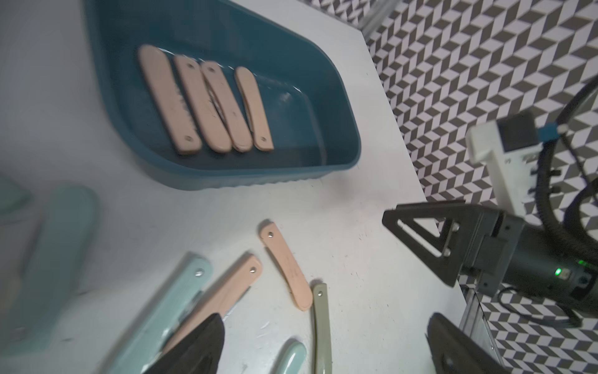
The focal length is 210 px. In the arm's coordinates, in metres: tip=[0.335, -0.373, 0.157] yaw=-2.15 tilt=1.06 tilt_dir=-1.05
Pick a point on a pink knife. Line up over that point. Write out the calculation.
Pink knife: at (223, 296)
Spot straight below the gripper: (226, 309)
Gap right in the image ≈ -0.004 m
Gap up in the image ≈ 0.009 m
Image right, in the arm's axes = (cos(yaw), sin(yaw)) = (cos(-2.15), sin(-2.15)) = (-0.547, -0.837)
Image up, in the arm's axes = (-sin(yaw), cos(yaw)) = (0.837, -0.547)
Move = gap right × image right + gap up × image up = -0.004 × (-0.547, -0.837) + 0.009 × (0.837, -0.547) = (0.010, -0.002) m
Goal = tip + move = (0.335, -0.373) + (0.010, -0.002) = (0.345, -0.375) m
Distance to move = √(0.010² + (-0.002)²) = 0.010 m
Lined up before the move (within 0.02 m)? 0.010 < 0.02, so yes
